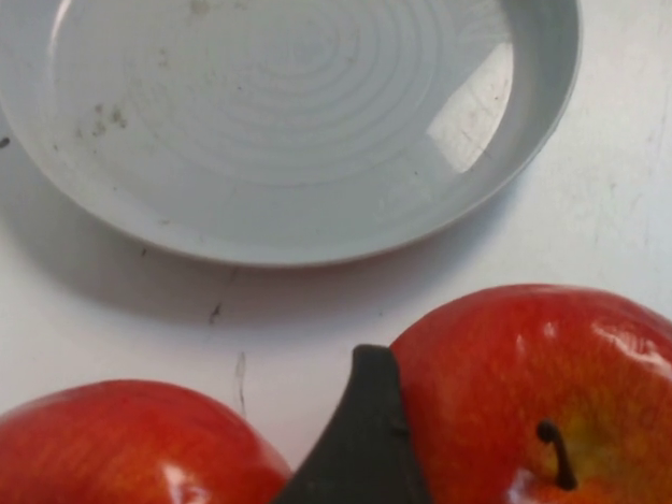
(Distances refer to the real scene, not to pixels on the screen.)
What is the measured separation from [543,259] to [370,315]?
0.054m

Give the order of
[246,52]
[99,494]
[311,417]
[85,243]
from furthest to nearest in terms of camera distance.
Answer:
[246,52]
[85,243]
[311,417]
[99,494]

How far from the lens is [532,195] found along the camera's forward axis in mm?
200

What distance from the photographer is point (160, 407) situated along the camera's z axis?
0.116 meters

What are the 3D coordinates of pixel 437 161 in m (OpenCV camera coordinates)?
(0.031, -0.028, 0.201)

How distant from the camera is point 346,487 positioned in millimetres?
68

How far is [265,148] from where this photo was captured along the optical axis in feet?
0.676

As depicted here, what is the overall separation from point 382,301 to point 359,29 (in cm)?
9.7

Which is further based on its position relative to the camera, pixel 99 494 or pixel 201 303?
pixel 201 303

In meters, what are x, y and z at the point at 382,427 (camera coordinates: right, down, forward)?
(0.006, 0.023, 0.083)

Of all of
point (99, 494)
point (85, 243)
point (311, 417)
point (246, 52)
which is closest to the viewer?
point (99, 494)

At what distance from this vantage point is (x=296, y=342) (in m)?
0.183

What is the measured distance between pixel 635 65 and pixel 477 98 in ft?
0.184

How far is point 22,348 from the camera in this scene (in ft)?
0.602

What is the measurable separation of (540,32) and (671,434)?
14.5cm

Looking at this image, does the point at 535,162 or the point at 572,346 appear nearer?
the point at 572,346

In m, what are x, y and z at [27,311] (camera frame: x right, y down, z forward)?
(-0.089, 0.017, 0.187)

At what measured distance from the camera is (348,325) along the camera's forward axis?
18.4 cm

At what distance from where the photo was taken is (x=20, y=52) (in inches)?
8.68

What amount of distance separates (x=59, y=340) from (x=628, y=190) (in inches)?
6.82

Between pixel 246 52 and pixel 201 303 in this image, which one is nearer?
pixel 201 303

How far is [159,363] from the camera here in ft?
0.593

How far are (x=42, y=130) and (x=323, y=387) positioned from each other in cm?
12.2
